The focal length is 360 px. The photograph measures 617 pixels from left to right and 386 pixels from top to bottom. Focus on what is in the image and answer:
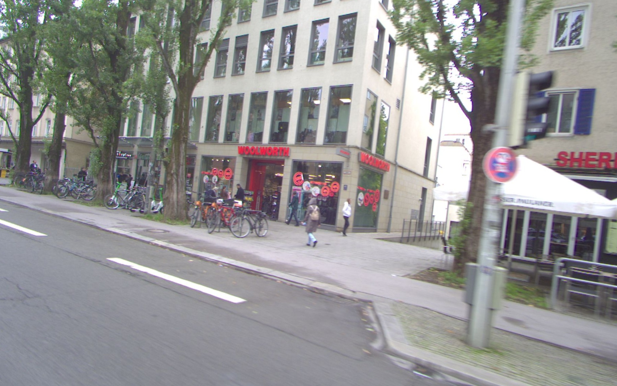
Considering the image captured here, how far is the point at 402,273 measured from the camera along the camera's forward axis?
870cm

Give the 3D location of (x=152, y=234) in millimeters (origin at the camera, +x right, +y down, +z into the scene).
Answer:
(-4614, 1185, 10759)

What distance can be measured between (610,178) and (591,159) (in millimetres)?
844

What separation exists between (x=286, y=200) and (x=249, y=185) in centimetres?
384

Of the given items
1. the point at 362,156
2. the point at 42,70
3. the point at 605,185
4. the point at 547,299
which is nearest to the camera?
the point at 547,299

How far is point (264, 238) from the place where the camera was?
1250 cm

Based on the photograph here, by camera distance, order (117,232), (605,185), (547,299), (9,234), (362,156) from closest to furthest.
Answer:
(547,299)
(9,234)
(117,232)
(605,185)
(362,156)

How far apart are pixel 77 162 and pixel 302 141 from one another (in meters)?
28.2

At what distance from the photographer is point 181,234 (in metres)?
11.3

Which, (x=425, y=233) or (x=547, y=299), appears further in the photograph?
(x=425, y=233)

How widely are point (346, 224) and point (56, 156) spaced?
1765 centimetres

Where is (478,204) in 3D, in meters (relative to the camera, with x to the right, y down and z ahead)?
(4.05, 0.25, 8.40)

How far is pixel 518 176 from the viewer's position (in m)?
4.23

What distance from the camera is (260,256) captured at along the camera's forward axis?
906cm

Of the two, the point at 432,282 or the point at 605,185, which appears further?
the point at 605,185

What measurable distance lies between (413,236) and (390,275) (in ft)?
47.7

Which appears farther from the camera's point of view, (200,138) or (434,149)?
(434,149)

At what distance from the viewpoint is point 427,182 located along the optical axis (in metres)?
28.6

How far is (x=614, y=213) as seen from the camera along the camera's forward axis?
7.63m

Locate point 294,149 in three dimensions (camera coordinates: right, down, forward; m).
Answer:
(-0.76, -2.33, 20.11)

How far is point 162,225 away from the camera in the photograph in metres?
12.9

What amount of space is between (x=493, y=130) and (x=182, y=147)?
12.8 metres

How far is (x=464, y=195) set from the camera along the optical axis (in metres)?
9.19
